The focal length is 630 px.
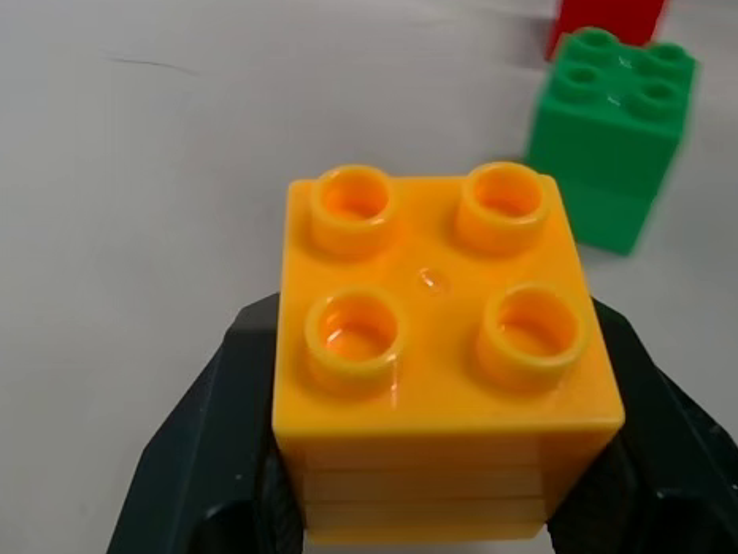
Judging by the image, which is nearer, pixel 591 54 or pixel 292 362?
pixel 292 362

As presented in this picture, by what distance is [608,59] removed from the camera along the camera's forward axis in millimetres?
147

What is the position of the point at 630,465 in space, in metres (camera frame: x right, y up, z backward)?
(0.026, -0.019, -0.062)

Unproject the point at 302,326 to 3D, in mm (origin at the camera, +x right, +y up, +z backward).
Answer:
(-7, -5, -66)

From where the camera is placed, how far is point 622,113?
136 mm

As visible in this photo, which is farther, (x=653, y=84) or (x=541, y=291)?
(x=653, y=84)

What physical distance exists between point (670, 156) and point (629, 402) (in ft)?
0.273

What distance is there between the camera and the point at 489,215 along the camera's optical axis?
0.070 meters

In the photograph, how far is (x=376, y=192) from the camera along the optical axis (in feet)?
0.242

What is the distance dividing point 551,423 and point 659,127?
95 millimetres

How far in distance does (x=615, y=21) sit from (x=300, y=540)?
179 millimetres

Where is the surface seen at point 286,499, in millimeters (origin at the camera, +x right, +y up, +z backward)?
(-9, -24, -67)

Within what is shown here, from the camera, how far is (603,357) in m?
0.066

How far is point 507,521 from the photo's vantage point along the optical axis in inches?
3.07

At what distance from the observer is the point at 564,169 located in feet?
0.471

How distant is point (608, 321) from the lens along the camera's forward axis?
8.2cm

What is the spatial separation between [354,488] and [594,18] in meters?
0.173

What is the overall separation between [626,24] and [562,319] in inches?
6.31

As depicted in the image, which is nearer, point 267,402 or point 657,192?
point 267,402

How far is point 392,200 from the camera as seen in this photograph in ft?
0.235
